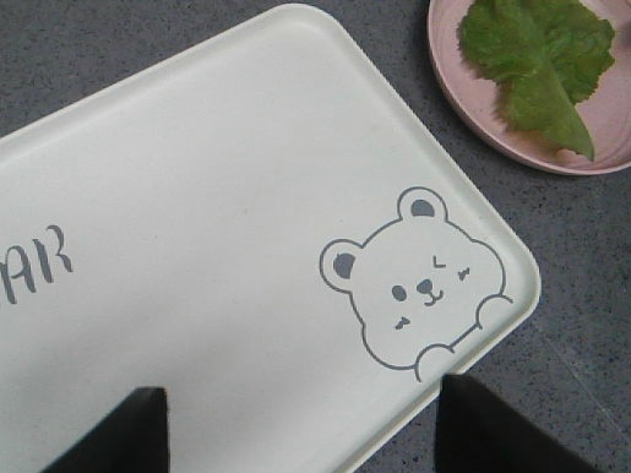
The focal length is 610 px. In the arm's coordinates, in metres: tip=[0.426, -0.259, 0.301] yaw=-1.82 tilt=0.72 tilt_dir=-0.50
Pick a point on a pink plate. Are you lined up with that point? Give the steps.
Pink plate: at (627, 113)
Where the gripper would land if lowered straight down: (200, 451)
Offset right in the picture ≈ 0.308 m
Offset up in the picture ≈ 0.250 m
Picture right, in the arm's axes = (cos(yaw), sin(yaw)) = (cos(-1.82), sin(-1.82)) = (-0.247, -0.969)
Picture up, in the arm's axes = (-sin(yaw), cos(yaw)) = (0.969, -0.247)
Move = offset right × picture right + offset up × picture up = 0.308 × (-0.247, -0.969) + 0.250 × (0.969, -0.247) = (0.166, -0.360) m
Goal = tip + move = (0.426, -0.259) + (0.166, -0.360) = (0.592, -0.619) m
Distance to move = √(0.166² + (-0.360)²) = 0.396 m
Lined up (within 0.02 m)? 0.396 ≥ 0.02, so no
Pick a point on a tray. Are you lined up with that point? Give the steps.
Tray: at (238, 232)
Where the gripper would land if lowered straight down: (200, 451)
Offset right in the picture ≈ 0.016 m
Offset up in the picture ≈ 0.128 m
Picture right, in the arm's axes = (cos(yaw), sin(yaw)) = (cos(-1.82), sin(-1.82)) = (-0.247, -0.969)
Picture up, in the arm's axes = (-sin(yaw), cos(yaw)) = (0.969, -0.247)
Move = offset right × picture right + offset up × picture up = 0.016 × (-0.247, -0.969) + 0.128 × (0.969, -0.247) = (0.120, -0.047) m
Goal = tip + move = (0.426, -0.259) + (0.120, -0.047) = (0.546, -0.306) m
Distance to move = √(0.120² + (-0.047)²) = 0.129 m
Lined up (within 0.02 m)? 0.129 ≥ 0.02, so no
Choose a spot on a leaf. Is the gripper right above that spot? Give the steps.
Leaf: at (543, 49)
Where the gripper would land if lowered straight down: (200, 451)
Offset right in the picture ≈ 0.231 m
Offset up in the picture ≈ 0.283 m
Picture right, in the arm's axes = (cos(yaw), sin(yaw)) = (cos(-1.82), sin(-1.82)) = (-0.247, -0.969)
Picture up, in the arm's axes = (-sin(yaw), cos(yaw)) = (0.969, -0.247)
Move = offset right × picture right + offset up × picture up = 0.231 × (-0.247, -0.969) + 0.283 × (0.969, -0.247) = (0.217, -0.294) m
Goal = tip + move = (0.426, -0.259) + (0.217, -0.294) = (0.643, -0.553) m
Distance to move = √(0.217² + (-0.294)²) = 0.365 m
Lined up (within 0.02 m)? 0.365 ≥ 0.02, so no
